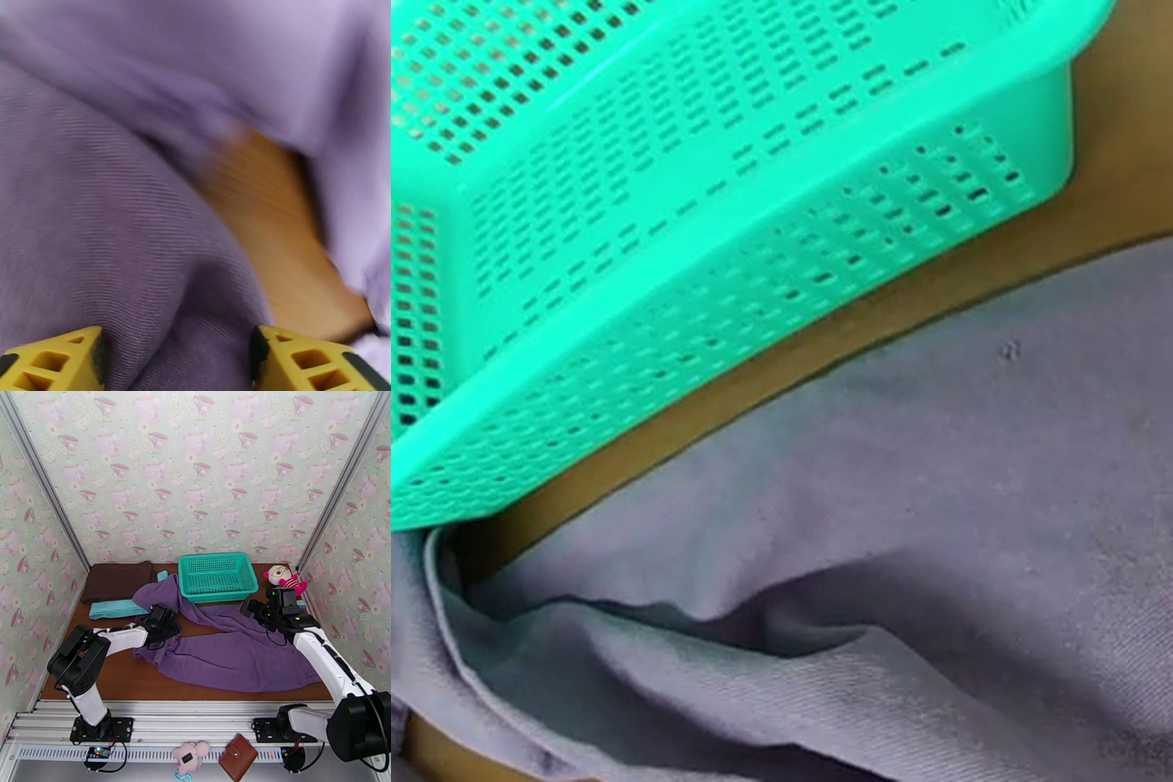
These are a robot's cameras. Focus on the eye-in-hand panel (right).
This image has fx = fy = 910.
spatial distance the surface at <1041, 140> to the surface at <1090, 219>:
1.9 inches
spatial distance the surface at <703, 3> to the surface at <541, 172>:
4.4 inches
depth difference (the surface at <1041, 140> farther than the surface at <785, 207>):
1.4 inches
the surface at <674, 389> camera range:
12.4 inches
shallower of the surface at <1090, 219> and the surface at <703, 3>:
the surface at <1090, 219>
